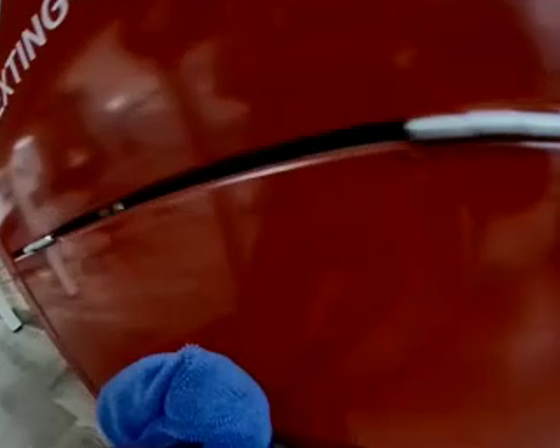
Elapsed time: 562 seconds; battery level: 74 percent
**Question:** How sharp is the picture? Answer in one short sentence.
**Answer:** The picture is rather soft and blurry.

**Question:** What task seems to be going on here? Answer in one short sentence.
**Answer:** A red surface seems to be getting wiped with a blue cloth.

**Question:** What's the z-distance of the surface at (414, 321) from the camera?
**Answer:** 5.1 cm

**Question:** Estimate depth: the box @ (405, 250).
**Answer:** 4.7 cm

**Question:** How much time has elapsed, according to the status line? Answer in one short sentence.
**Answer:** The elapsed time is 562 seconds.

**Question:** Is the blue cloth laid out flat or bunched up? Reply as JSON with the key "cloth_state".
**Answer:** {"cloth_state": "bunched up"}

**Question:** Which lies at the greater depth: the blue cloth @ (196, 408) or the surface at (428, 295)?
**Answer:** the blue cloth @ (196, 408)

